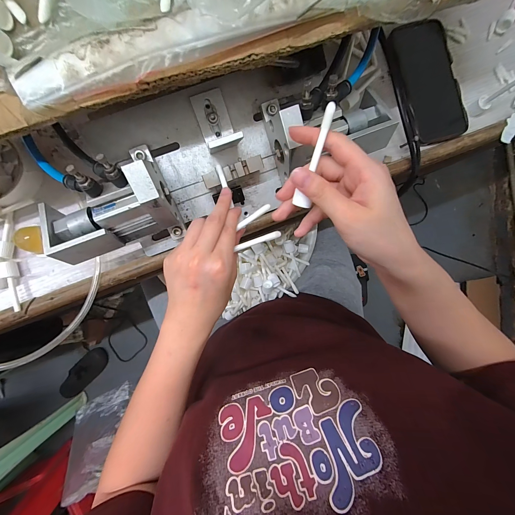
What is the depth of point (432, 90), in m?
0.345
